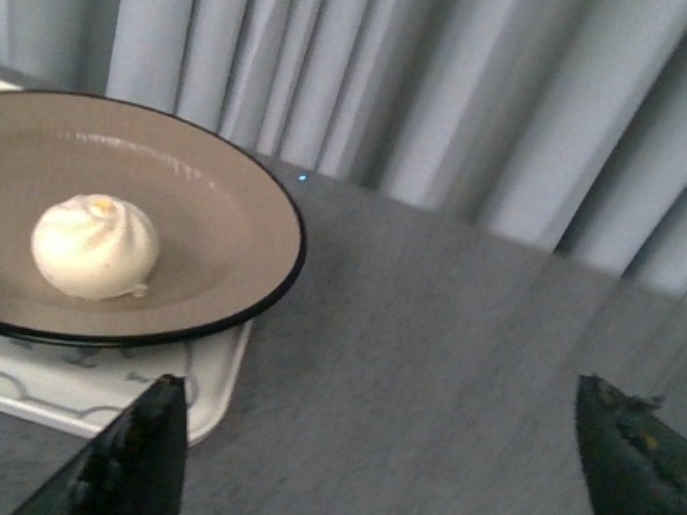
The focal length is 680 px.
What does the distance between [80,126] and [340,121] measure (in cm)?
20.5

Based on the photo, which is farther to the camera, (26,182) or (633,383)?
(633,383)

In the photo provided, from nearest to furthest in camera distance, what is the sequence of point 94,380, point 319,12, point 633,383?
point 94,380 < point 633,383 < point 319,12

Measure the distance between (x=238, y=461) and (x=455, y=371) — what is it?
0.155 metres

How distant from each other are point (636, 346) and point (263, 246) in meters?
0.289

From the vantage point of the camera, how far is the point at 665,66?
511 mm

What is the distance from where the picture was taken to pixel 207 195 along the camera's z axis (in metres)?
0.424

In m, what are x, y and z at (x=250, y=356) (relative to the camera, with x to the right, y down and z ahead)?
(-0.051, 0.054, 0.366)

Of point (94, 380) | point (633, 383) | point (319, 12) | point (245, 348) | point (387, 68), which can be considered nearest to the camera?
point (94, 380)

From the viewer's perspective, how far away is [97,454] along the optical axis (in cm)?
7.8

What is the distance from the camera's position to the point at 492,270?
53.0cm

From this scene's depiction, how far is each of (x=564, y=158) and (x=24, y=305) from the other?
1.380 feet

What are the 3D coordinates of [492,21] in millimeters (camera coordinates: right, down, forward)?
(108, -171, 488)

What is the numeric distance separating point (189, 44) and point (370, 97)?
5.73 inches

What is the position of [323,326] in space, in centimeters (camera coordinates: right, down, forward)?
(-1.2, 4.1, 40.7)

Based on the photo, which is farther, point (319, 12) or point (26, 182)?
point (319, 12)

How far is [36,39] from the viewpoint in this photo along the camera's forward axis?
1.716 ft

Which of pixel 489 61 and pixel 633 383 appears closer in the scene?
pixel 633 383

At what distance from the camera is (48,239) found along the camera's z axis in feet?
1.018

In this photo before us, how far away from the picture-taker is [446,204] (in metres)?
0.597

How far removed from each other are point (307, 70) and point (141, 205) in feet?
0.588

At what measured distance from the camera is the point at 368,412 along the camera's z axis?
35.6cm

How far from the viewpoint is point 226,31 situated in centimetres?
49.2
